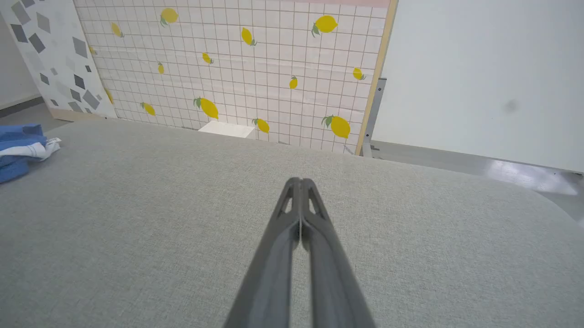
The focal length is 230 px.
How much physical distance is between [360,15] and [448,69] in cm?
43.7

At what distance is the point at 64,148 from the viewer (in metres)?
0.41

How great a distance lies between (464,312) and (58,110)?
1.92 m

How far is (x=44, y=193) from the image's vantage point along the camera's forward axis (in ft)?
1.00

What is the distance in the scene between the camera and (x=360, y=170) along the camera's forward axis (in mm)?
389

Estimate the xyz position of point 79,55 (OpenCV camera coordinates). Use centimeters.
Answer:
(-99.8, -50.5, 101.3)

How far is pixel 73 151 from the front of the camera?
1.313 ft

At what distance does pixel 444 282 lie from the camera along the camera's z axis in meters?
0.22

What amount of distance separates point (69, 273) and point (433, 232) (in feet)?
1.34

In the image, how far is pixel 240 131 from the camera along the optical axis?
0.96m

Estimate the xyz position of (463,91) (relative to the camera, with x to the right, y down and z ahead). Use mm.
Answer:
(692, -287, 889)

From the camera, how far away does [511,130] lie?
919 millimetres

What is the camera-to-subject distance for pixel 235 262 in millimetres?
234

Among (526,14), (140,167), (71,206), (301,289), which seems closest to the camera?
(301,289)

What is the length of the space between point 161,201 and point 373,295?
0.908 ft

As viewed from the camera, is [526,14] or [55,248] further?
[526,14]

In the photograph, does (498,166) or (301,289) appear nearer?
(301,289)

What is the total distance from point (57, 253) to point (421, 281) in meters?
0.39

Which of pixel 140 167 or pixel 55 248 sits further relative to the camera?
pixel 140 167

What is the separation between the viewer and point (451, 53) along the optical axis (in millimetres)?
832

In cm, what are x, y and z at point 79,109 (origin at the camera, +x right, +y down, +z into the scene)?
(-118.5, -30.1, 121.5)

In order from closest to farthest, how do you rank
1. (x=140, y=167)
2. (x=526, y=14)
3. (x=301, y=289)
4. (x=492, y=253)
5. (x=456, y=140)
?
(x=301, y=289)
(x=492, y=253)
(x=140, y=167)
(x=526, y=14)
(x=456, y=140)

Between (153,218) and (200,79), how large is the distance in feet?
2.67
